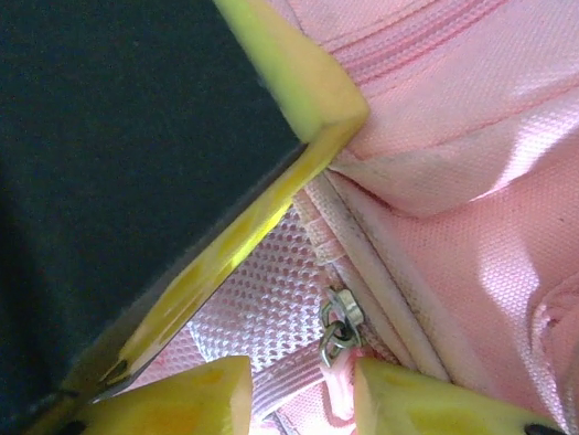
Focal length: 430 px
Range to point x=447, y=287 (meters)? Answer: about 0.083 m
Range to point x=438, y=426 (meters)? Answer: about 0.071 m
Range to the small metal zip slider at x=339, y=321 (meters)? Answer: about 0.092 m
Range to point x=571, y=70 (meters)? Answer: about 0.071 m
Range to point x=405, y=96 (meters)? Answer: about 0.082 m
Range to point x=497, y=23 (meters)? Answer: about 0.078 m
